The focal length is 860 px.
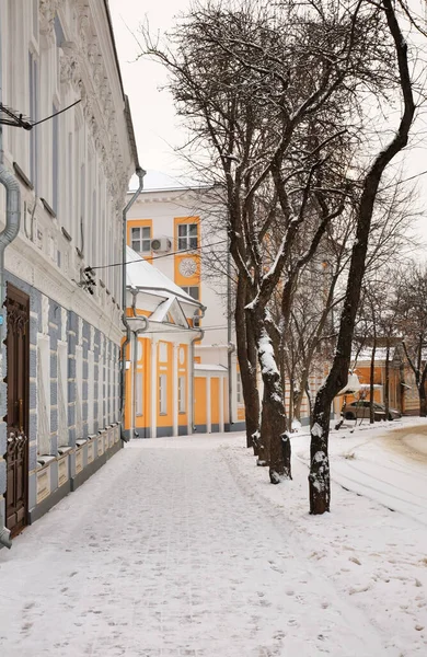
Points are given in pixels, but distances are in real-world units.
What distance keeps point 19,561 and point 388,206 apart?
16.2 metres

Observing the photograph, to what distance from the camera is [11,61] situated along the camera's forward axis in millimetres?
9875

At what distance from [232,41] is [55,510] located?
22.5 feet

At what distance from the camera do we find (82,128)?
16312mm

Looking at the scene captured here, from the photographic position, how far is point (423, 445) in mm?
26391

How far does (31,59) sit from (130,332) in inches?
764

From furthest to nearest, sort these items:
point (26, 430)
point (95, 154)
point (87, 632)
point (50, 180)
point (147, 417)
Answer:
point (147, 417) → point (95, 154) → point (50, 180) → point (26, 430) → point (87, 632)

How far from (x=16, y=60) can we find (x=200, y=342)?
32.5 meters

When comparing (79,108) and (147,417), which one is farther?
(147,417)

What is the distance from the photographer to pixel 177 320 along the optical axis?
35.6 meters

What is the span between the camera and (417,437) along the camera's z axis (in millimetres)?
29938

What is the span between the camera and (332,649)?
17.2ft

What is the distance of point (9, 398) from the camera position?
31.3 ft

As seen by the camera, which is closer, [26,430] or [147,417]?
[26,430]

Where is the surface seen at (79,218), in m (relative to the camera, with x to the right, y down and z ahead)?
(-2.48, -2.04, 15.85)

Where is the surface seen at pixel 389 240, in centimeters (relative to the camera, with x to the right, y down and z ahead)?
(531, -266, 2588)

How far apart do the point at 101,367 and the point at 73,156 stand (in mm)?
6625

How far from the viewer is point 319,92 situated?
12.2 metres

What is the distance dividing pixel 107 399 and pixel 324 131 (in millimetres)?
10383

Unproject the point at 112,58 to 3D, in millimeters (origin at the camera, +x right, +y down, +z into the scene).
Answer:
(-2212, -5895, 18703)

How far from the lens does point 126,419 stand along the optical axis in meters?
31.5

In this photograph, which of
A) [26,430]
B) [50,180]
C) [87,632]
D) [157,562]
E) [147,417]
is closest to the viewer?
[87,632]

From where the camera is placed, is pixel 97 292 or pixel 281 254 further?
pixel 97 292
